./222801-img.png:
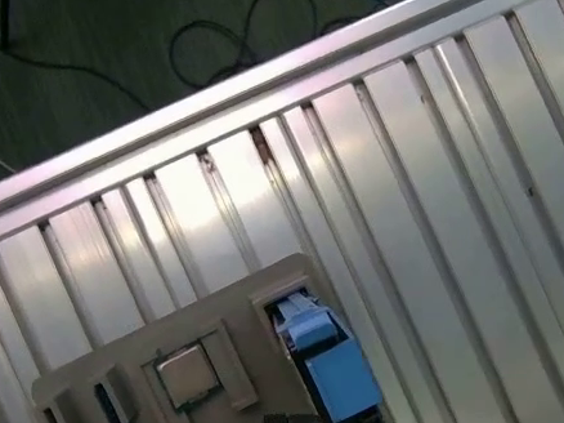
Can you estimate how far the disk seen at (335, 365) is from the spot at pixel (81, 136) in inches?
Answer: 44.5
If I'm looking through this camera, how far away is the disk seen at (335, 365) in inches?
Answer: 7.5
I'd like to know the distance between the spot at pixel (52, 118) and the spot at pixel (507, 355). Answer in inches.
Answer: 44.2
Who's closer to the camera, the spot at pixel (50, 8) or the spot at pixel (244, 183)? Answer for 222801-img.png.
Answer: spot at pixel (244, 183)
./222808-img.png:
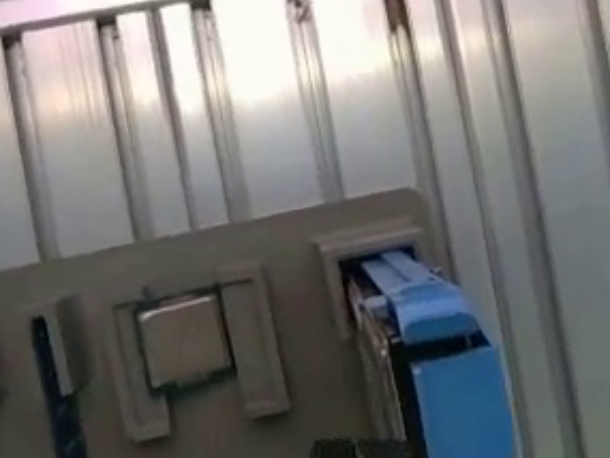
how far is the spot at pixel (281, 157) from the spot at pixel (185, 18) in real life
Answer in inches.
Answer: 2.8
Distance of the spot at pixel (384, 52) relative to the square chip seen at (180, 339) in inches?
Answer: 5.6
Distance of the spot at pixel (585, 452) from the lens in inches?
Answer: 14.3
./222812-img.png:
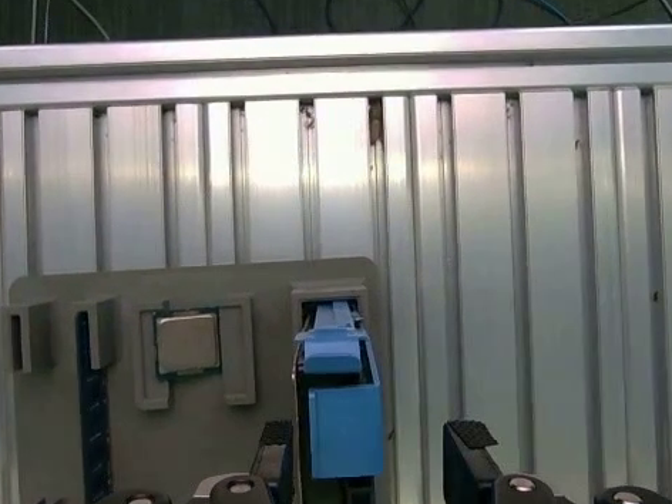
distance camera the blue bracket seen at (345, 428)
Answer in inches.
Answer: 6.5
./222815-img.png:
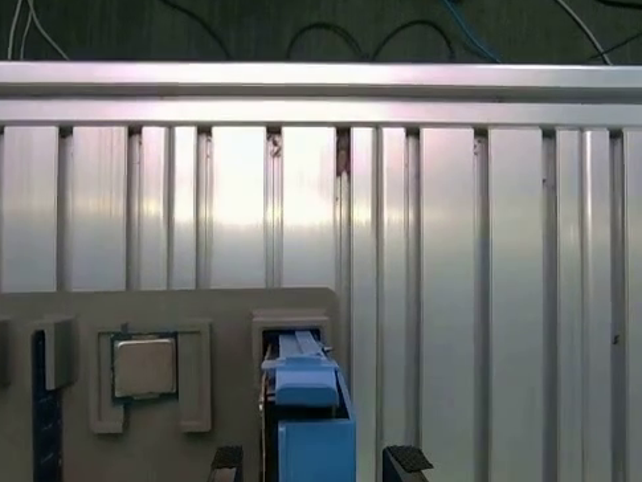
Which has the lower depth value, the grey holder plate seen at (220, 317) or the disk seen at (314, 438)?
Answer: disk
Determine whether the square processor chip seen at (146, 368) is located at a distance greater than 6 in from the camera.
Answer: yes
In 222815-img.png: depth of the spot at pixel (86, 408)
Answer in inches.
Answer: 10.8
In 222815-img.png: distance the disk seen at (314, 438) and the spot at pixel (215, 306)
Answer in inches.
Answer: 6.3
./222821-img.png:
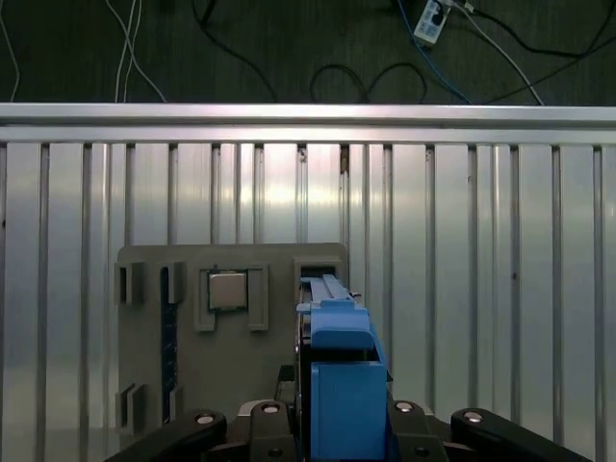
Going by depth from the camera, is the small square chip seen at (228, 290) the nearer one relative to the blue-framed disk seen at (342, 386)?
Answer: no
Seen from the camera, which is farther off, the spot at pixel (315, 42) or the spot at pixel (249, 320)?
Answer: spot at pixel (315, 42)
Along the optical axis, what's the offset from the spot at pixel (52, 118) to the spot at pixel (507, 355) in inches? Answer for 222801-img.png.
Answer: -32.4
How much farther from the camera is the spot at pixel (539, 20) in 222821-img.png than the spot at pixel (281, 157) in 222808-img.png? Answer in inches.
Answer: 34.6
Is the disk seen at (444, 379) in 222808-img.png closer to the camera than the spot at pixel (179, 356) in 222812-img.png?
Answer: yes
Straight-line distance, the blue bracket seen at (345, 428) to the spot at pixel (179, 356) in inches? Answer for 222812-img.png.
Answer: 6.5
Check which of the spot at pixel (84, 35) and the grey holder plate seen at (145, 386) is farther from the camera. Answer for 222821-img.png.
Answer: spot at pixel (84, 35)
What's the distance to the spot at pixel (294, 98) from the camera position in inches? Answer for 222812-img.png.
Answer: 12.8
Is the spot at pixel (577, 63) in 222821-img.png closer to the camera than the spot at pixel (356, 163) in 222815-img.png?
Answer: no
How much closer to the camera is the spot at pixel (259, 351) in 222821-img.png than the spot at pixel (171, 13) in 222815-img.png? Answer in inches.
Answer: 31.9
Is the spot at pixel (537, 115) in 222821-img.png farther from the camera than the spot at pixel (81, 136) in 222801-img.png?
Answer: no
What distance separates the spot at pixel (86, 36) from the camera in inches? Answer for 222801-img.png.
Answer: 47.3
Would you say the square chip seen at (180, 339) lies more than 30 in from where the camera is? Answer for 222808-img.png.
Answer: no
